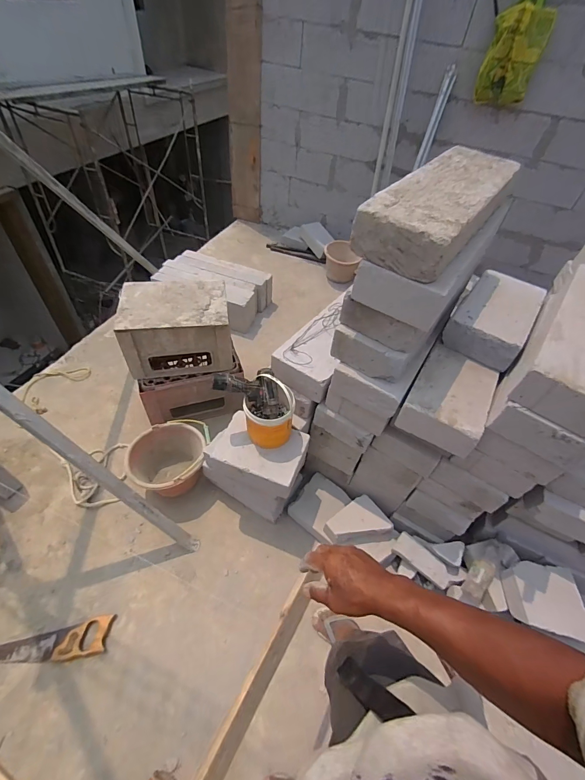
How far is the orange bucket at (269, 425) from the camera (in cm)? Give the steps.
Edges: (264, 370), (264, 449)
Physical size ≈ 24.3 cm
Size in pixels = 449 - 370 = 79 px
Focal length ≈ 350 px
Depth = focal length · physical size / size in pixels = 350 · 24.3 / 79 = 107.7 cm
